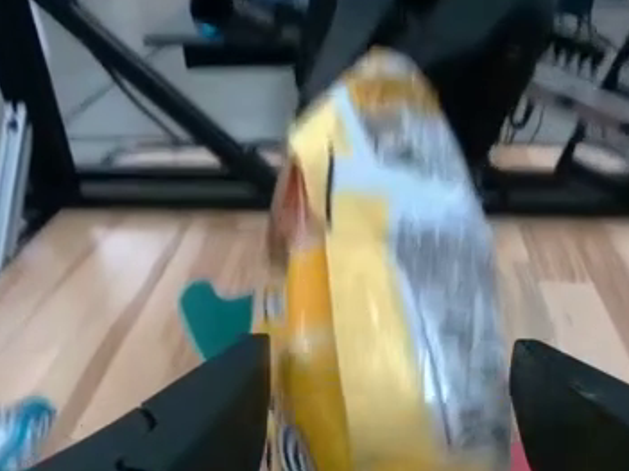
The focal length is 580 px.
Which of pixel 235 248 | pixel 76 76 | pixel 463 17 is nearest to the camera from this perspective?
pixel 463 17

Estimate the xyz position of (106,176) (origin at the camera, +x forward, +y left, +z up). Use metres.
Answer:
(0.628, 0.219, 0.062)

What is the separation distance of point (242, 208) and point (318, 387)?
0.50m

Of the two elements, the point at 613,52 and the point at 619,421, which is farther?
the point at 613,52

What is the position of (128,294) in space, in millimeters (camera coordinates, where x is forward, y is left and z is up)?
(473, 149, -48)

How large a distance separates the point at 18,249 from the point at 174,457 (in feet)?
1.78

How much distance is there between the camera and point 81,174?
624 millimetres

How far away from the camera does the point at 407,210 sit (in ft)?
0.35

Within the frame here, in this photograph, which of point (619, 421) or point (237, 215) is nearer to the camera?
point (619, 421)

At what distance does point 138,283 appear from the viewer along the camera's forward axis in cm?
48.5

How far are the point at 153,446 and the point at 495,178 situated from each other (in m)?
0.56

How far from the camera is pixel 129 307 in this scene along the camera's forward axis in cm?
45.9

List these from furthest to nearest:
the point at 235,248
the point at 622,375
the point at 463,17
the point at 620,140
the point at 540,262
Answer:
the point at 235,248, the point at 540,262, the point at 622,375, the point at 620,140, the point at 463,17

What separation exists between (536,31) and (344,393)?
0.13 m

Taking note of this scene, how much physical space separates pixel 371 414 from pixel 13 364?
1.298 feet

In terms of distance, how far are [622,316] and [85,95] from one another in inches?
144.49

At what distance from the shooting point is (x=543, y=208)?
0.55 metres

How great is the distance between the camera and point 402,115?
0.405ft

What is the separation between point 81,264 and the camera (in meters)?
0.52

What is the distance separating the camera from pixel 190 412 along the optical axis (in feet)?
0.24

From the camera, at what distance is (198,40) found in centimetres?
97.6

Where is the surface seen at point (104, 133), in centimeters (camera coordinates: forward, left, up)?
(308.3, 107.8, 52.4)

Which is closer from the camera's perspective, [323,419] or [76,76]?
[323,419]
